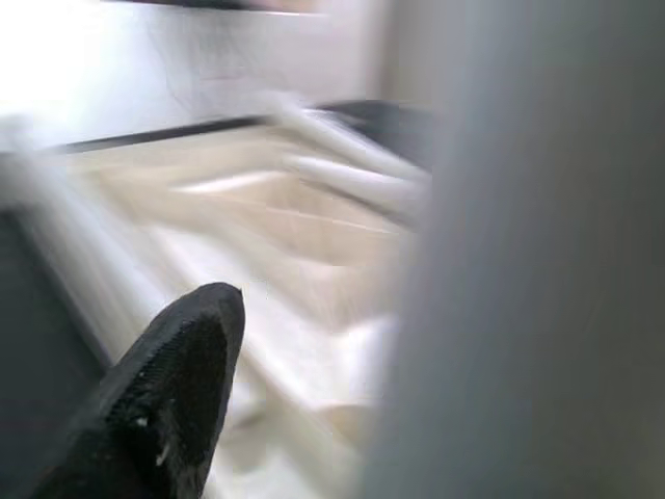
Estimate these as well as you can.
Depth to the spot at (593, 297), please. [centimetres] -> approximately 8.6 cm
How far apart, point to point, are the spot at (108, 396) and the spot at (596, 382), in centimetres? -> approximately 8.6 cm
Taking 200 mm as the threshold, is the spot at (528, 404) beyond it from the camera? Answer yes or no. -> no
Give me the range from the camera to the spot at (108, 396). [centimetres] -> approximately 6.2 cm
